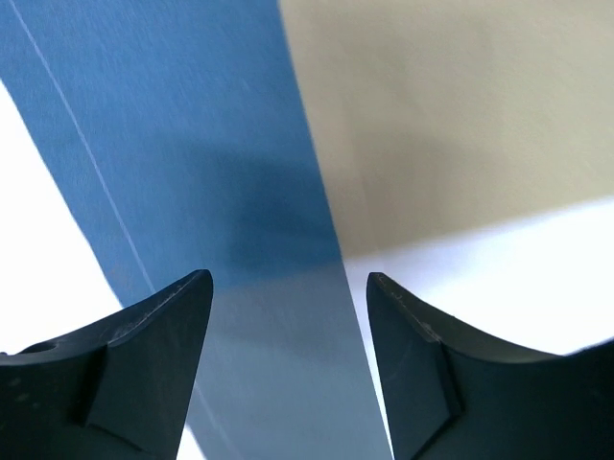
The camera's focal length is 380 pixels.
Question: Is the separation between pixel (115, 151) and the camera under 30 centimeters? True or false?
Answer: True.

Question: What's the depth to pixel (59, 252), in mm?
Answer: The camera is 181 millimeters from pixel (59, 252).

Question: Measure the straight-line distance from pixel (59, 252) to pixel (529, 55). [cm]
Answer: ~21.8 centimeters

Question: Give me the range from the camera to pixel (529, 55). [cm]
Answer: I'd say 13.4 centimeters.

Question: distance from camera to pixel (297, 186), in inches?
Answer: Roughly 6.3 inches.

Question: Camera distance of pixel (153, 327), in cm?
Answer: 9.2 centimeters.

